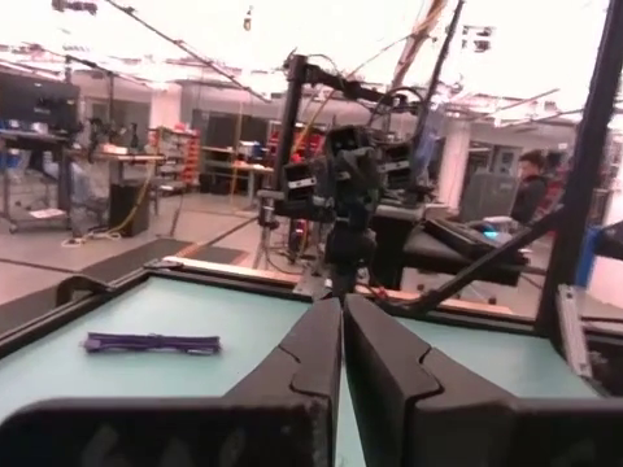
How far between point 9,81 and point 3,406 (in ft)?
16.501

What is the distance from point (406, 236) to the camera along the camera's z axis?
1439 mm

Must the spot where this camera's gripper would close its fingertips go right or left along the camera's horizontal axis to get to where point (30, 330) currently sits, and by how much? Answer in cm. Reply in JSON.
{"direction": "left", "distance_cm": 39.0}

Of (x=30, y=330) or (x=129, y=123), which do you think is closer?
(x=30, y=330)

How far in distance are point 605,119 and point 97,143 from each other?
5218 mm

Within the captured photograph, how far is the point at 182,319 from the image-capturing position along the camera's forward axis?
0.693 metres

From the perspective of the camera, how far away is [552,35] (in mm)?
4538

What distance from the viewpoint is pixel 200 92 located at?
5.307m

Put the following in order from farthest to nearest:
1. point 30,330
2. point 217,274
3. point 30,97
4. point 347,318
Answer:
1. point 30,97
2. point 217,274
3. point 30,330
4. point 347,318

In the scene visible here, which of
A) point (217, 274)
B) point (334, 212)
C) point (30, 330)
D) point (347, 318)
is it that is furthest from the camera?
point (217, 274)

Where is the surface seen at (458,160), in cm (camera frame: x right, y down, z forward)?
(167.5, -83.4, 480.9)

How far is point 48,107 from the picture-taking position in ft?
14.685

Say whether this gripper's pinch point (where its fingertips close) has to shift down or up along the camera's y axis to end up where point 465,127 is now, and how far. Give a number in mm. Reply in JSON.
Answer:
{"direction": "up", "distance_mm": 1208}

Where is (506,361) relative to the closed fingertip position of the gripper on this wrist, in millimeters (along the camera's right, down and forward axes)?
(321, 196, 599)

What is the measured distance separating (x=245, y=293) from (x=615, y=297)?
13.316 feet

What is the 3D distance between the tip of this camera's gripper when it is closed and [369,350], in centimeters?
3.1

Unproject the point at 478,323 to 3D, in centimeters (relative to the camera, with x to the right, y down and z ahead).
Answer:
(33.5, 18.1, 84.4)

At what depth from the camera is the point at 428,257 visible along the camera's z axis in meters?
1.331

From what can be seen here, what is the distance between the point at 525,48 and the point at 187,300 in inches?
200.19

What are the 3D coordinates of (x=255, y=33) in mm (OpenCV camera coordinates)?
(-673, -2384, 4988)

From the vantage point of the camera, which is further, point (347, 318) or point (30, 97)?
point (30, 97)

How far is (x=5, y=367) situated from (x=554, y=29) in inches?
217.55

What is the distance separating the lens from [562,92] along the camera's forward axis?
4.731 m

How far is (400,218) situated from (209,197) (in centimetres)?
460.6

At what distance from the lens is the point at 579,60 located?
4.600 meters

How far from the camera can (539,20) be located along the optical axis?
4.492m

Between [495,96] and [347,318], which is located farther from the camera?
[495,96]
